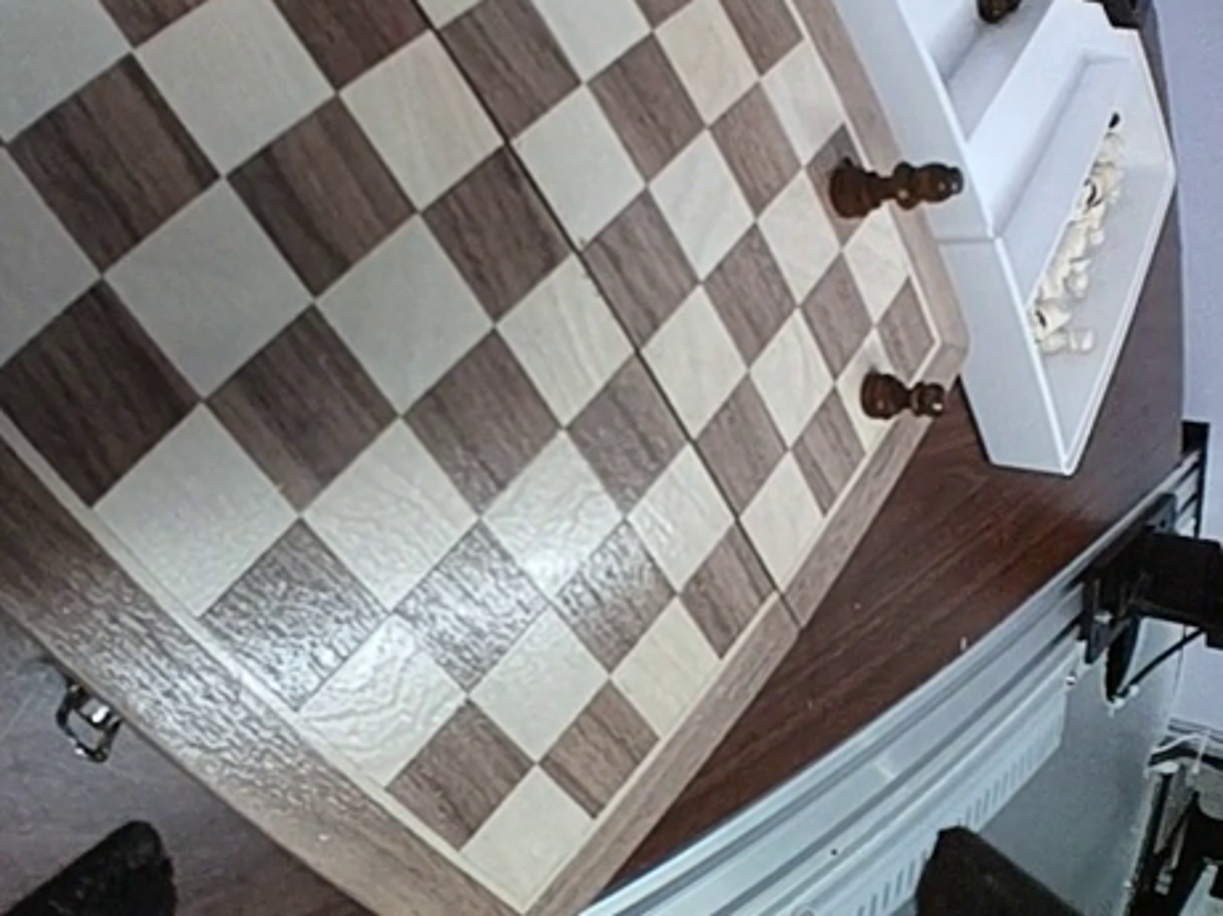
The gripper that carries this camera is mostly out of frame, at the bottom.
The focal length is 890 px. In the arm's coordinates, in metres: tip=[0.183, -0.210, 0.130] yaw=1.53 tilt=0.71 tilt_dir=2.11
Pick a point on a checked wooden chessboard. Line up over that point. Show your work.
Checked wooden chessboard: at (282, 213)
Spot straight below the gripper: (268, 661)
Offset right in the image ≈ 0.002 m
Offset up in the image ≈ 0.089 m
Image right, in the arm's axes = (cos(yaw), sin(yaw)) = (cos(1.53), sin(1.53)) = (0.041, 0.999)
Image up, in the arm's axes = (-sin(yaw), cos(yaw)) = (-0.999, 0.041)
Move = offset right * image right + offset up * image up = 0.002 * (0.041, 0.999) + 0.089 * (-0.999, 0.041) = (-0.089, 0.006) m
New position = tip + move = (0.183, -0.210) + (-0.089, 0.006) = (0.094, -0.204) m
Length of the move = sqrt((-0.089)^2 + 0.006^2) = 0.089 m
Lined up already (within 0.02 m)? 0.089 >= 0.02, so no
